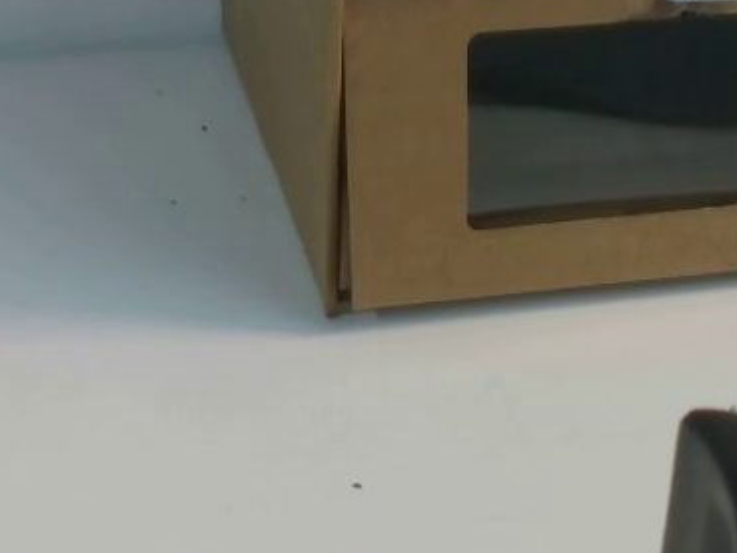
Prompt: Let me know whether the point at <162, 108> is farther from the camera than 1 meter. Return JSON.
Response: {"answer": false}

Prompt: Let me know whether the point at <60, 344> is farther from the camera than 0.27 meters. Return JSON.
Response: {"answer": true}

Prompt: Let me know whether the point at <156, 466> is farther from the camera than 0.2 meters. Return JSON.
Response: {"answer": true}

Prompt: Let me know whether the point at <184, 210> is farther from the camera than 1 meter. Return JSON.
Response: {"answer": false}

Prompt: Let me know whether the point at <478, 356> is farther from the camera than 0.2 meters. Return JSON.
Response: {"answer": true}

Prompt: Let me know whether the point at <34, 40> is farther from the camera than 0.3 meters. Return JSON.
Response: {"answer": true}

